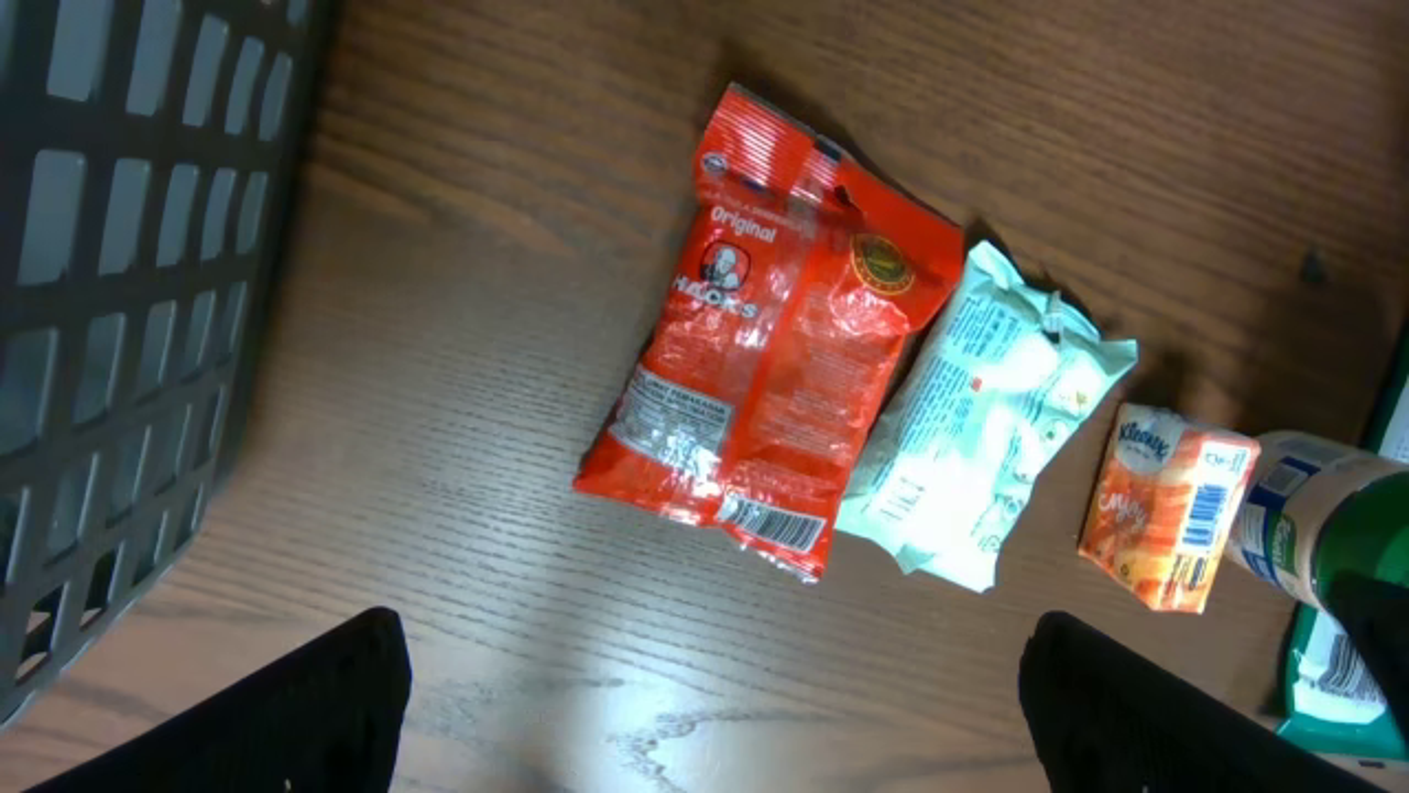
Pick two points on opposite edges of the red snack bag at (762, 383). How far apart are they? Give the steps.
Real span ~ 15.0 cm
Opposite edges: (708, 524), (849, 158)
Span in pixels = sqrt((849 - 708)**2 + (524 - 158)**2) = 392 px
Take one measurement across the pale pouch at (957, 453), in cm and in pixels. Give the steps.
Real span ~ 12.6 cm
Opposite edges: (894, 553), (1058, 297)
Span in pixels = sqrt((1058 - 894)**2 + (553 - 297)**2) = 304 px
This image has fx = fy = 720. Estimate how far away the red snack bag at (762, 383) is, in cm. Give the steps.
Distance from the camera = focal length * real span / span in pixels = 720 * 15.0 / 392 = 27.6 cm
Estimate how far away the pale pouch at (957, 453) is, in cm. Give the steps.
Distance from the camera = focal length * real span / span in pixels = 720 * 12.6 / 304 = 29.8 cm
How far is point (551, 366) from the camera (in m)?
0.295
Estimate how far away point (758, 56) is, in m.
0.274
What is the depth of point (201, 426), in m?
0.242
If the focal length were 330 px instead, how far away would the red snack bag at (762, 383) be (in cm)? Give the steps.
Distance from the camera = focal length * real span / span in pixels = 330 * 15.0 / 392 = 12.6 cm
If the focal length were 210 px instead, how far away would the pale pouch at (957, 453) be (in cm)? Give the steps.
Distance from the camera = focal length * real span / span in pixels = 210 * 12.6 / 304 = 8.7 cm
